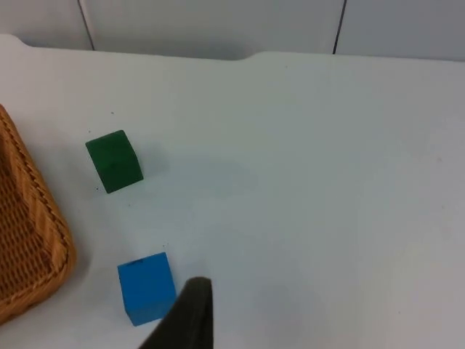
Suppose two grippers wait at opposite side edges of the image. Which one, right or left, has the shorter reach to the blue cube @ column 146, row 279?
left
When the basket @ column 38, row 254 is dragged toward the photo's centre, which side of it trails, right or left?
left
